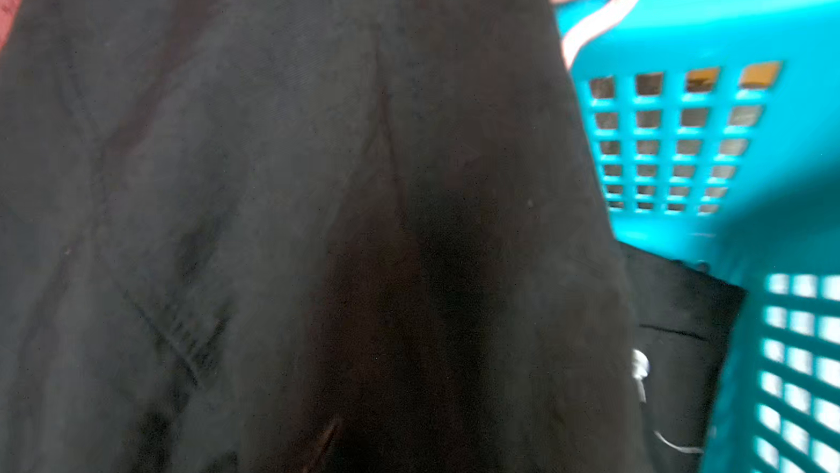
Operator: distance camera the teal basket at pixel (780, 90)
Measure in mm.
Robot: about 77 mm
Operator: Tell me the sideways offset of the teal basket relative to the end effector. Measure in mm.
Robot: right 69 mm
